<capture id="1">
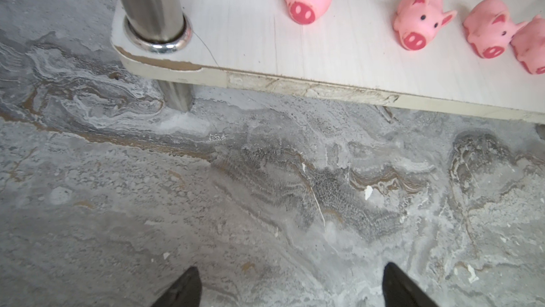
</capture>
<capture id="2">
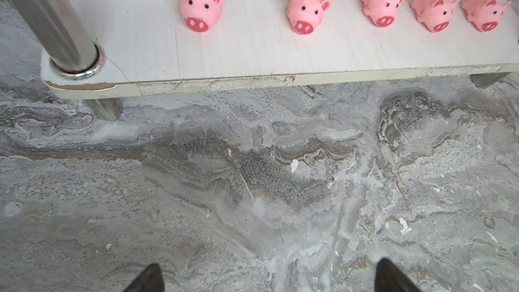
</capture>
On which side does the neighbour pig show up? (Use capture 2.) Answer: Right
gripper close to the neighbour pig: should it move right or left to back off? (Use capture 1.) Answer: Left
